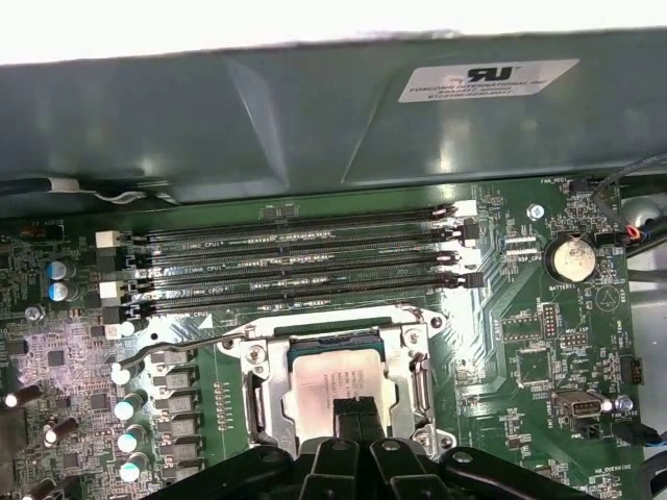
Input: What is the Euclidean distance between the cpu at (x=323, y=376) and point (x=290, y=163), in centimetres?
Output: Approximately 9 centimetres
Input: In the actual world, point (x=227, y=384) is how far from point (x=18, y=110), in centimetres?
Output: Approximately 13 centimetres
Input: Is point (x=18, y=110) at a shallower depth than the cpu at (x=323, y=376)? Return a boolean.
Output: True
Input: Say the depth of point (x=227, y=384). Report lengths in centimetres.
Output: Approximately 18 centimetres
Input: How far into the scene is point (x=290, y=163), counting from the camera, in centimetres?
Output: Approximately 13 centimetres
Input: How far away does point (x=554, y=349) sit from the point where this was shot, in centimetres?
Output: Approximately 19 centimetres
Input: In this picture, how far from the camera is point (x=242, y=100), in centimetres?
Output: Approximately 8 centimetres
